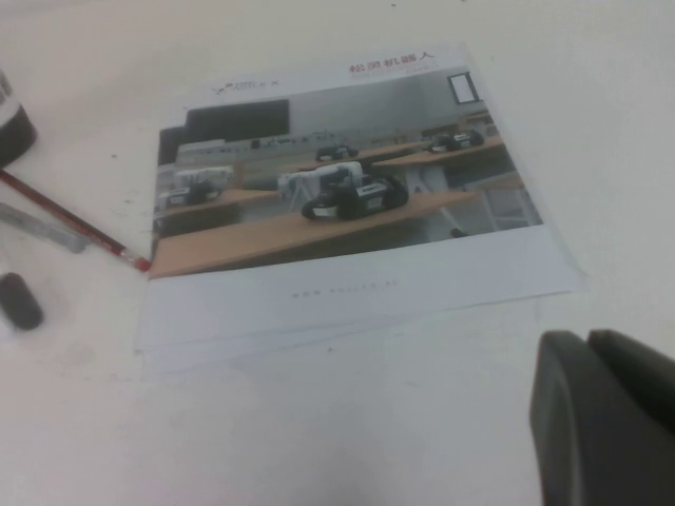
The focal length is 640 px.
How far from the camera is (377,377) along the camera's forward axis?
0.279 m

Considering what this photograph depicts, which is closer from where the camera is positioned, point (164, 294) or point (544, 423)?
point (544, 423)

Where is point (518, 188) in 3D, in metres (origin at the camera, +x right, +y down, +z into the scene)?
(0.106, -0.040, 0.357)

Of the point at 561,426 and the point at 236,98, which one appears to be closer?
the point at 561,426

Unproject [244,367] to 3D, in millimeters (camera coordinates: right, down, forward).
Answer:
(-40, 50, 298)

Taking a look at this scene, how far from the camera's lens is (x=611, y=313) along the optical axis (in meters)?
0.282

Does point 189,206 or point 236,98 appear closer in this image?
point 189,206

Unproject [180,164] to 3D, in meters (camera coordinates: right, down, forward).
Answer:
(-0.102, -0.066, 0.440)

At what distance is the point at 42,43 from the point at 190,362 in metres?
0.513

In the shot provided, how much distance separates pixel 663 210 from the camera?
0.324 metres

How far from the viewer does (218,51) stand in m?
0.575

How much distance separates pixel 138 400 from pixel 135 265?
9.8 centimetres

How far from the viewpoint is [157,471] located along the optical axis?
0.266m

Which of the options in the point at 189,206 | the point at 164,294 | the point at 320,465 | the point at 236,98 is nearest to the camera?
the point at 320,465

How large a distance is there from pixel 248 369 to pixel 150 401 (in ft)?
0.153

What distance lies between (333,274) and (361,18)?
0.331 meters

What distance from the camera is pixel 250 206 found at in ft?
1.281

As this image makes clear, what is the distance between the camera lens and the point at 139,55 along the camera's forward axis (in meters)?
0.600

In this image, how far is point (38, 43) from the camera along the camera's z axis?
67.3cm

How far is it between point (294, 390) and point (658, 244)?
0.186 meters

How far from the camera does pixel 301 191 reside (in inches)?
15.44

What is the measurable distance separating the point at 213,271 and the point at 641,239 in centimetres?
21.9

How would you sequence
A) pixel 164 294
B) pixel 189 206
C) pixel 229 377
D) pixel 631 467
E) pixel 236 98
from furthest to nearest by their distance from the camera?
pixel 236 98
pixel 189 206
pixel 164 294
pixel 229 377
pixel 631 467
